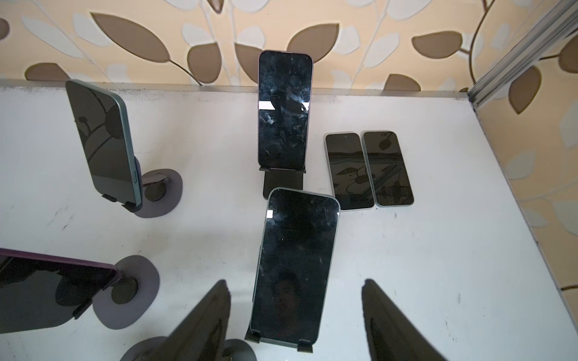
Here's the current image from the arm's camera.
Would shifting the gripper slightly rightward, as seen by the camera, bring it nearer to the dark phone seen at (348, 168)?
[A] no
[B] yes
B
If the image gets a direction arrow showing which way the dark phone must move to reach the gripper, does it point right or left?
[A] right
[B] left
B
